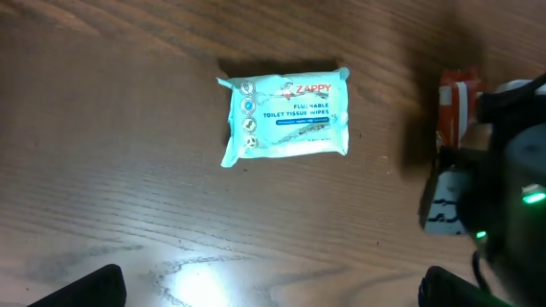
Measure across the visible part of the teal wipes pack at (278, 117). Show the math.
Physical size ≈ 11.0 cm
Opposite edges: (228, 122), (347, 112)
Size in the image = √((347 - 228)² + (122 - 112)²) = 119 px
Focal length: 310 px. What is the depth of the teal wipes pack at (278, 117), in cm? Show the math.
Depth = focal length × physical size / size in the image = 310 × 11.0 / 119 = 28.7 cm
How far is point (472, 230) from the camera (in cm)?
23.1
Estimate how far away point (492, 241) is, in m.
0.21
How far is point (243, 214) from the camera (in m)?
0.31
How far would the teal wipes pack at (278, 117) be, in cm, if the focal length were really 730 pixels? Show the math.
Depth = focal length × physical size / size in the image = 730 × 11.0 / 119 = 67.5 cm
